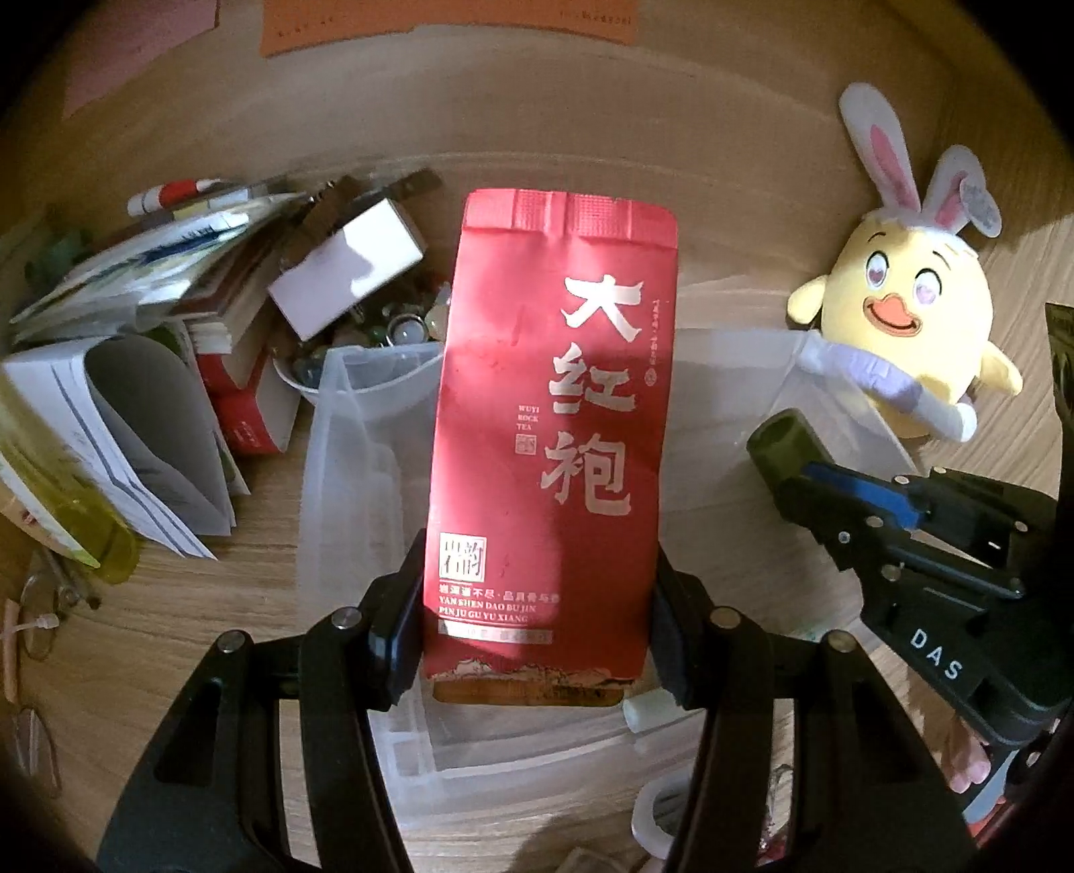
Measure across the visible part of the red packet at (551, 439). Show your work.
Physical span ≈ 5.2 cm
Edges: (435, 431), (661, 448)
Apparent span = √((661 − 435)² + (448 − 431)²) = 227 px
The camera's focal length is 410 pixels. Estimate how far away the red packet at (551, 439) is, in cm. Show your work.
Depth = focal length × physical span / apparent span = 410 × 5.2 / 227 = 9.4 cm
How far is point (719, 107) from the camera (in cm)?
18.0
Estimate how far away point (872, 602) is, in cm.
7.8
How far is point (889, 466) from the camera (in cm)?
15.3
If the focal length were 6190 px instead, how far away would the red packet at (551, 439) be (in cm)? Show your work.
Depth = focal length × physical span / apparent span = 6190 × 5.2 / 227 = 141.8 cm
